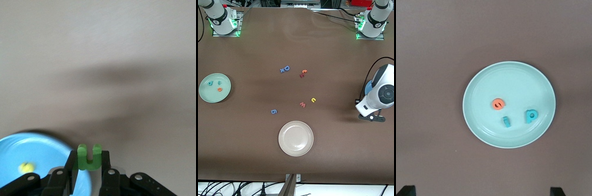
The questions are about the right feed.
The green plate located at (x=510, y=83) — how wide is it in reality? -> 19.9 centimeters
